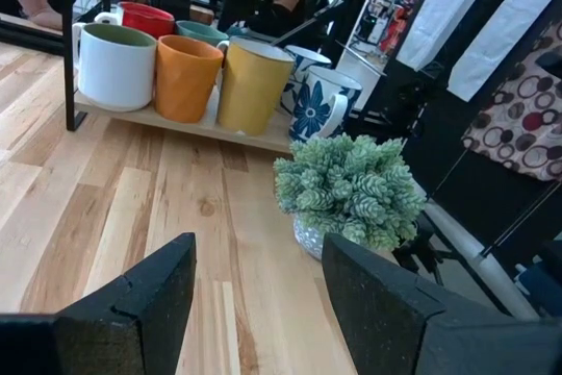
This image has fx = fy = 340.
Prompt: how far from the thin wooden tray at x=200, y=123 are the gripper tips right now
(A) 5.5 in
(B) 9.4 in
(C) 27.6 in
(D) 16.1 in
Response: (D) 16.1 in

